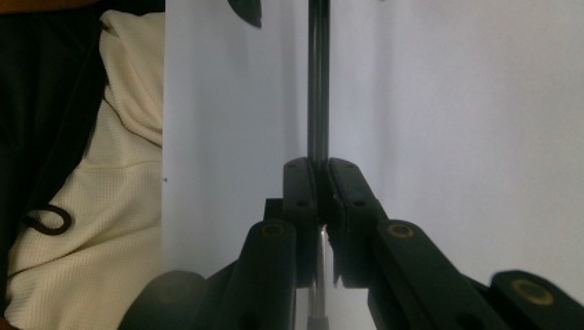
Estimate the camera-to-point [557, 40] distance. 0.147 m
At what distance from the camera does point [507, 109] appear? 0.148 m
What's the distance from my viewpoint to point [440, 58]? 0.152 m
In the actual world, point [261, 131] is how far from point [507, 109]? 0.125 m
